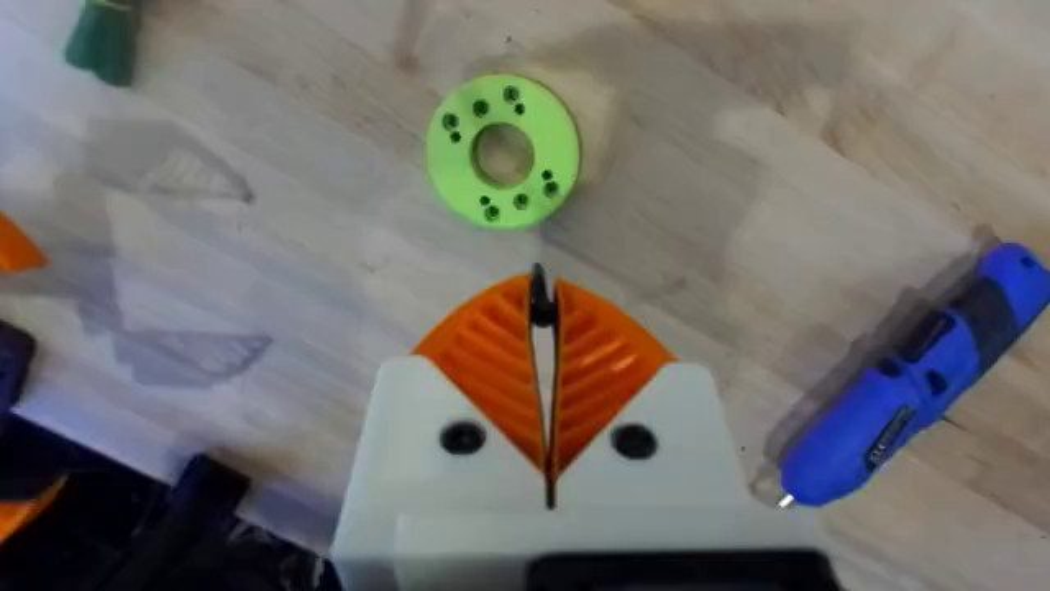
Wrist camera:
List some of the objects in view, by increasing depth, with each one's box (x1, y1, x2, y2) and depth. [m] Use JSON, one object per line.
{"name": "green plastic object", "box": [66, 0, 141, 87], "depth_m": 0.332}
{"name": "green plastic object", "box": [427, 76, 581, 230], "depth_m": 0.345}
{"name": "blue electric screwdriver", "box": [781, 245, 1050, 507], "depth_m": 0.363}

